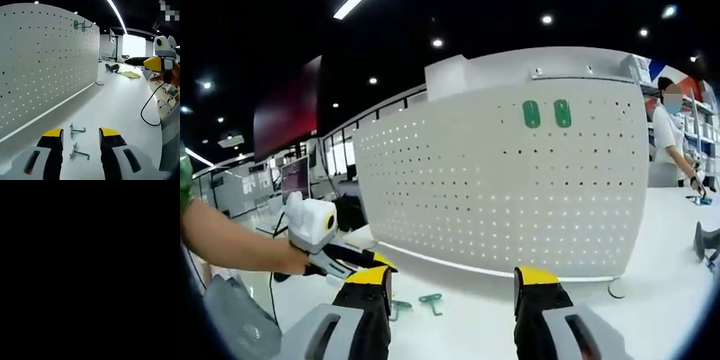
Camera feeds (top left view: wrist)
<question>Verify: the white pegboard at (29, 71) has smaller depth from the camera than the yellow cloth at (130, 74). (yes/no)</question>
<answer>Yes</answer>
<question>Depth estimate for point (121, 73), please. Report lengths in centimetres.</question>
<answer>81.4 centimetres</answer>
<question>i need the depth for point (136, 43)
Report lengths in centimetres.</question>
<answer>421.4 centimetres</answer>
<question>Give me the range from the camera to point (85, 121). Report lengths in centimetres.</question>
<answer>23.3 centimetres</answer>
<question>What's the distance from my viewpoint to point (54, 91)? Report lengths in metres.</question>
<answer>0.250 metres</answer>
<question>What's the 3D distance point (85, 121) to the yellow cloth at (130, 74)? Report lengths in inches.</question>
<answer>30.8 inches</answer>
